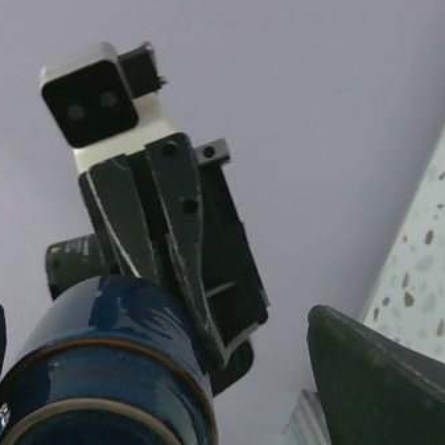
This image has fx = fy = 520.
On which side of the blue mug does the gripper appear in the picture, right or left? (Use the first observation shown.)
right
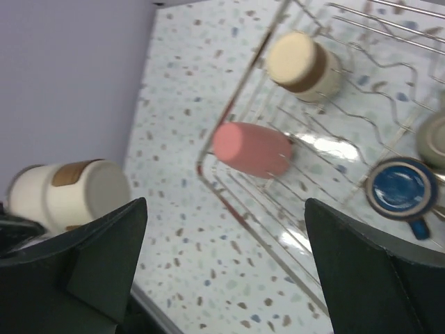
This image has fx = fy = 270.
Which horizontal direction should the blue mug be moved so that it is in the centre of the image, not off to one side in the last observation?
left
